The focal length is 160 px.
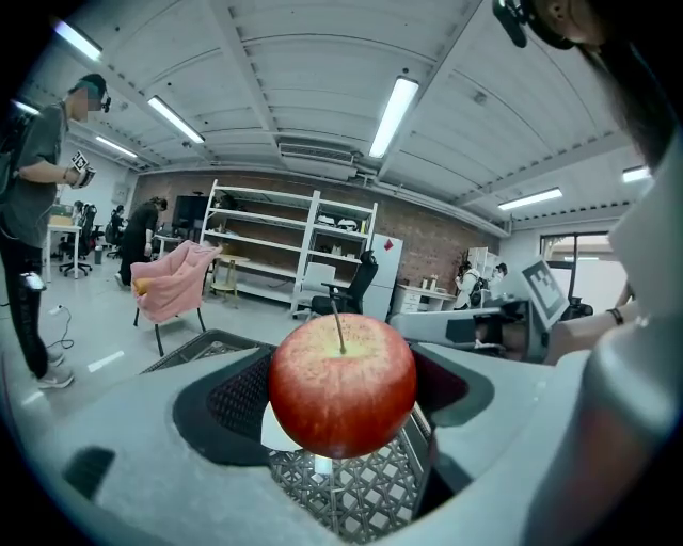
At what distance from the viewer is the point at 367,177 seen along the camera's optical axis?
2.828 metres

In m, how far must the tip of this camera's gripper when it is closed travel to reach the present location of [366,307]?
2.752

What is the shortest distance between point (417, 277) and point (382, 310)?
1.325m

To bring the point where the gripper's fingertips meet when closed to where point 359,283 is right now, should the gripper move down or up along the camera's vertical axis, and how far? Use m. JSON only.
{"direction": "down", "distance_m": 0.120}

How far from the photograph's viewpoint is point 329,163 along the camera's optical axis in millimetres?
2603

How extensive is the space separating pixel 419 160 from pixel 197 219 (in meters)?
4.539

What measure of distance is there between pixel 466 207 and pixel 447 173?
1.506 meters

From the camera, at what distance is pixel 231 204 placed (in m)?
2.613

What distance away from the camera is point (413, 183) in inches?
123.89

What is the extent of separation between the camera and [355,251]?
3269 mm

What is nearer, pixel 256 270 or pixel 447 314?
pixel 447 314

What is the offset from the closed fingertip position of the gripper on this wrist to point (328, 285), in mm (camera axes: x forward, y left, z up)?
(2078, 189, -169)

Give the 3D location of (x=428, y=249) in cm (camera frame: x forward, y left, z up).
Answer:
(342.7, -199.5, 46.1)

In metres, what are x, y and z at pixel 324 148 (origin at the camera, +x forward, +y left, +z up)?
(2.312, 0.273, 2.002)

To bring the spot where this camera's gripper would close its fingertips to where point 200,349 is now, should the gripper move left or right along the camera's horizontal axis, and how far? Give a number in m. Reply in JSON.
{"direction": "left", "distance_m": 0.418}

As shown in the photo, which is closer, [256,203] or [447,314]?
[447,314]

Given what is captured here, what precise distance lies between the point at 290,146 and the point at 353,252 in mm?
2295

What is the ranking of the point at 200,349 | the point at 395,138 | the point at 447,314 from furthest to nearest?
the point at 395,138
the point at 200,349
the point at 447,314

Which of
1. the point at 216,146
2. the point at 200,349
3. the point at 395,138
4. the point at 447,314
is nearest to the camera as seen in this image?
the point at 447,314

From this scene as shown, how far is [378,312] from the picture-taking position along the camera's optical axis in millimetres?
2768

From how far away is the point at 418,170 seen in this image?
2.622 metres

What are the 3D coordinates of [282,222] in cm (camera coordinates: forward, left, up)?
(265.1, 102.5, 81.3)

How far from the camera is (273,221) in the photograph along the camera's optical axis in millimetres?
2821

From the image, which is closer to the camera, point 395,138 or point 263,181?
point 395,138

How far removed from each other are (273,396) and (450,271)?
4.334m

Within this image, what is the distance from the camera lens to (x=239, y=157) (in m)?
3.054

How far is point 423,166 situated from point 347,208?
1.639 meters
